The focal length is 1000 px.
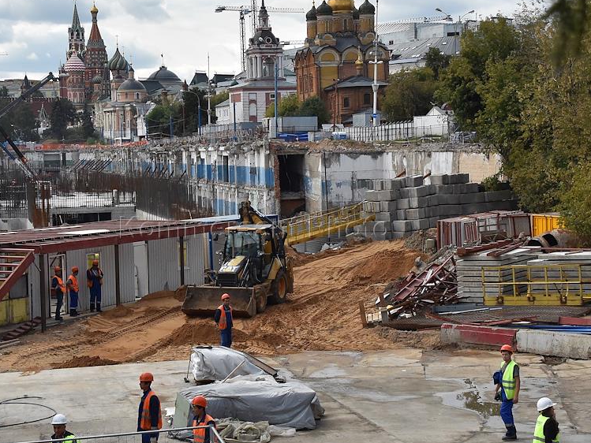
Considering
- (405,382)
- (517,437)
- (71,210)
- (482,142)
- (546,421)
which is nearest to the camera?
(546,421)

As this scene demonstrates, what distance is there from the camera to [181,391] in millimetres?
17555

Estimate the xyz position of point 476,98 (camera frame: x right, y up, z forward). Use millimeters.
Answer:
(7883, 5334, 43667)

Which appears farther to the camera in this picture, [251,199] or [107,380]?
[251,199]

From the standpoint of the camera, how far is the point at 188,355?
21.8 m

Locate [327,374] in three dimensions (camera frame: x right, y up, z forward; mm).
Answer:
(645, -3069, 19913)

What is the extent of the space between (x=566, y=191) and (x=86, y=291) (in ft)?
50.9

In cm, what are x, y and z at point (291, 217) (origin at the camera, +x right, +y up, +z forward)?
(-20, 18, 5044)

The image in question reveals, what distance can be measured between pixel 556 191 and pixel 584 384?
1679 cm

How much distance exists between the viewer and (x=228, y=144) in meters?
69.3

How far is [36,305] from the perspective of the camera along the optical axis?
26.6 metres

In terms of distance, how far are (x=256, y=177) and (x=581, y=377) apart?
43108 mm

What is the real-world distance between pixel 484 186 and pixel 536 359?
20.5 meters

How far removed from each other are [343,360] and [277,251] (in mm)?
7160

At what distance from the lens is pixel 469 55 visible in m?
43.4

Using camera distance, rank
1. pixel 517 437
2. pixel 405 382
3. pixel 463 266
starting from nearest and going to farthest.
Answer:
pixel 517 437 < pixel 405 382 < pixel 463 266

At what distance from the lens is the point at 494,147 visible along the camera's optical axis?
40436mm

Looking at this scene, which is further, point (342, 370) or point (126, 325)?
point (126, 325)

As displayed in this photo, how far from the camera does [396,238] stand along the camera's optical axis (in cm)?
3909

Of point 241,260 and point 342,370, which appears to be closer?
point 342,370

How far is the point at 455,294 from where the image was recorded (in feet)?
84.2

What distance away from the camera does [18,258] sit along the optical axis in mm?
25076

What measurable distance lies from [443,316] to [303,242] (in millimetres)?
18578
